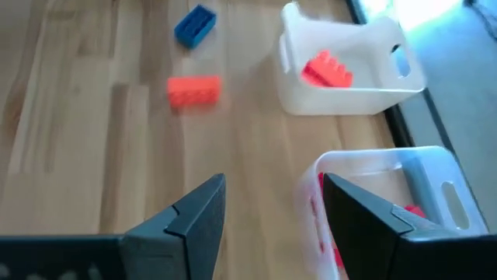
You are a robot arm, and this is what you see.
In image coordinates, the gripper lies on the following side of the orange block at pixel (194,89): right.
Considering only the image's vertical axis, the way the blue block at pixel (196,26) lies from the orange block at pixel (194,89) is up.
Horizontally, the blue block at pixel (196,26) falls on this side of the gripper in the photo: left
